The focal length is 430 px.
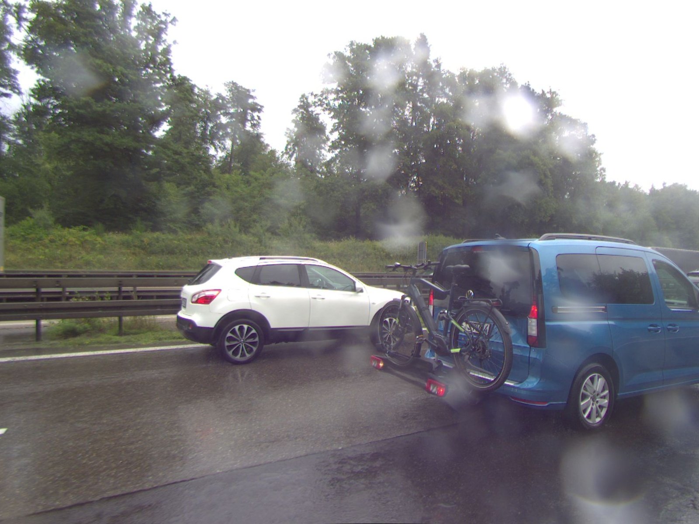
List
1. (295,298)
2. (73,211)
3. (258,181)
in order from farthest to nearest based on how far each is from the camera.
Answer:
(258,181) > (73,211) > (295,298)

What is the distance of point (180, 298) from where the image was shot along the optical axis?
629 cm

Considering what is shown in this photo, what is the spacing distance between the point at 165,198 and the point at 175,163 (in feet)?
27.0

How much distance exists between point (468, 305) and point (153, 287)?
467cm

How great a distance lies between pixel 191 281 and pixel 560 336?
5015 mm

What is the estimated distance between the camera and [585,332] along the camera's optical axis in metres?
3.77

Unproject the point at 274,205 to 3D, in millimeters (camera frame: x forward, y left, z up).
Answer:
(47597, 8057, 5917)

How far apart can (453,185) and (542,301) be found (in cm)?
5045

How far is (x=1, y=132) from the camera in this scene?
36.8 meters

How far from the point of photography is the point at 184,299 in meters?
6.30

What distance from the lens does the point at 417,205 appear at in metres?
53.0

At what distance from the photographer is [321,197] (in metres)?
53.3

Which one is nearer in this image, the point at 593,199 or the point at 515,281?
the point at 515,281

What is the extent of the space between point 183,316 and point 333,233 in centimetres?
4526

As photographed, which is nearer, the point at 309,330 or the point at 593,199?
the point at 309,330

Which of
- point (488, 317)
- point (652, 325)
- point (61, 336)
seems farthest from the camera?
point (61, 336)

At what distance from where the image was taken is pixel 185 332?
6.28 metres

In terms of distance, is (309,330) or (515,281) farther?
(309,330)

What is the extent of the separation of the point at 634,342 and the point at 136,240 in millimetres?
35199

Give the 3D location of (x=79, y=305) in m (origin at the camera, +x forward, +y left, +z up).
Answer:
(8.48, 5.05, -0.78)

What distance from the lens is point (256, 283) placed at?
681 cm

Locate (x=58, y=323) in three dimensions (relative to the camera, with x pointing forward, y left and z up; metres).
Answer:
(8.85, 5.67, -1.16)

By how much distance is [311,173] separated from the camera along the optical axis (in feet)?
174
